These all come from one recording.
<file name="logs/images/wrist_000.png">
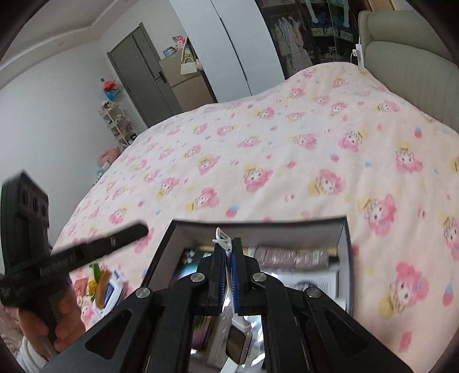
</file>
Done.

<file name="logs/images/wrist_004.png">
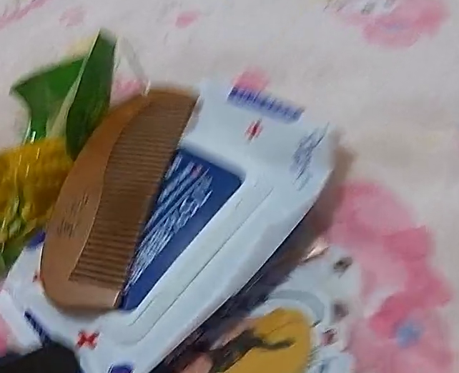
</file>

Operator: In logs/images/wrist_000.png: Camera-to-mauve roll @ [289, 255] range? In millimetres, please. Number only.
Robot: 254
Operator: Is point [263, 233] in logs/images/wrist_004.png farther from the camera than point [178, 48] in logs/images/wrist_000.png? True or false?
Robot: false
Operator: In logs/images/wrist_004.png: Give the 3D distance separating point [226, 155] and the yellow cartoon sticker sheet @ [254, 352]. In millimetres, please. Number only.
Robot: 85
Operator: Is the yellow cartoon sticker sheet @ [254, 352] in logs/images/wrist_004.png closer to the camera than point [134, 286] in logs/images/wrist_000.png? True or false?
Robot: true
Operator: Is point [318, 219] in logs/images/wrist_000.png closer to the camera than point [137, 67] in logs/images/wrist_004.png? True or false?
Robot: true
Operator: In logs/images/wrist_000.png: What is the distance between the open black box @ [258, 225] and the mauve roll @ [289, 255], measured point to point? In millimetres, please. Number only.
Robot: 72
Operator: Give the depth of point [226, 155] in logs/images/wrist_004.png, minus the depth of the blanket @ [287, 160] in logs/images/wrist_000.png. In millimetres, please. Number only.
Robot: -262
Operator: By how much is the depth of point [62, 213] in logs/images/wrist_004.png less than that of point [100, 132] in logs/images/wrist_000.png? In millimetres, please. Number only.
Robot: 1758
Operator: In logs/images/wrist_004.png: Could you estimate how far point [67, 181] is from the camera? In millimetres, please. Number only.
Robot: 197
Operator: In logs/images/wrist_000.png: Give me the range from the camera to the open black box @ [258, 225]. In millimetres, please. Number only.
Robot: 257
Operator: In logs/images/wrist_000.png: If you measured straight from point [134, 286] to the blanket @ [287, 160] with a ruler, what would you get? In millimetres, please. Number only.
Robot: 510
